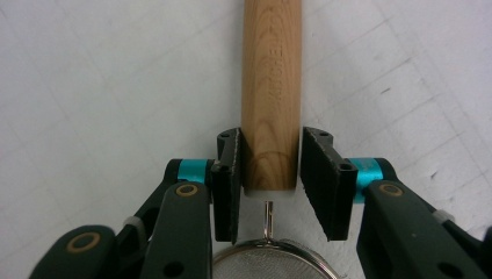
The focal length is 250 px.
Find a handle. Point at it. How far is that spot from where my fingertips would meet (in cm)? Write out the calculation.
Where the fingertips would meet: pixel (265, 153), depth ≈ 11.2 cm
Handle: pixel (272, 15), depth ≈ 8.5 cm
Ahead = object depth − fingertip depth = 8.5 − 11.2 = -2.7 cm
Right of the fingertips ≈ 0.0 cm
Down from the fingertips ≈ -4.8 cm
Total distance = √(ahead² + right² + down²) = √((-2.7)² + 0.0² + (-4.8)²) = 5.5 cm
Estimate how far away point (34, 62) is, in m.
0.11
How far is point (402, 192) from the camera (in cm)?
6.3
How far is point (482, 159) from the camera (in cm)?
10.8
